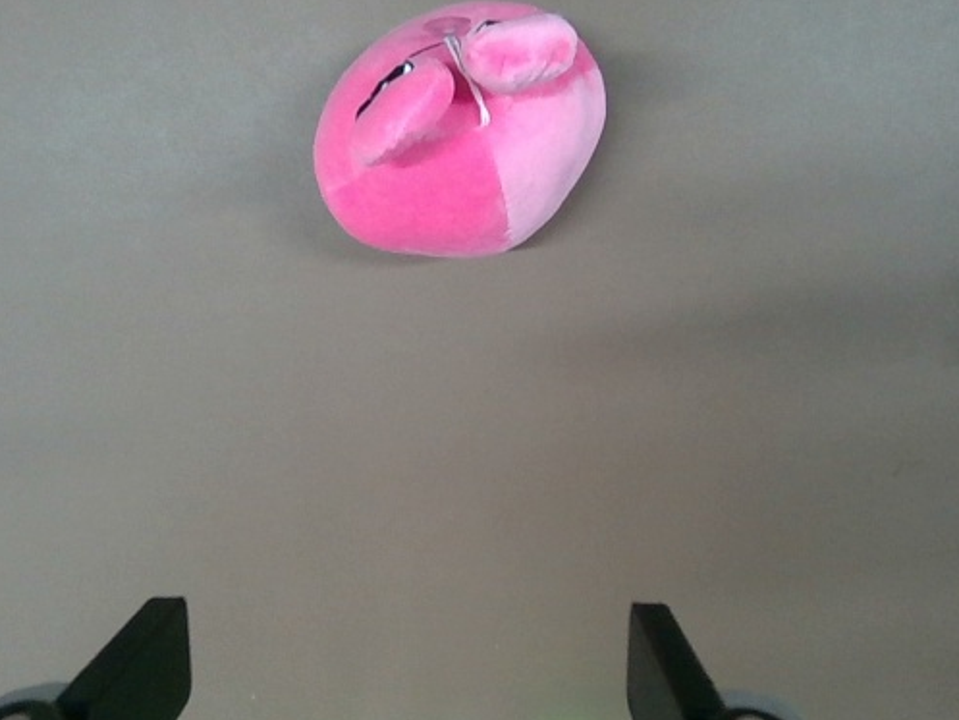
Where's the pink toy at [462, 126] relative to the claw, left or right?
right
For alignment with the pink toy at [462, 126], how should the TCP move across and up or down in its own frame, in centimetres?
right: 1.2, then up: 16.3
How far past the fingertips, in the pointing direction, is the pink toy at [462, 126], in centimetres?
22.2
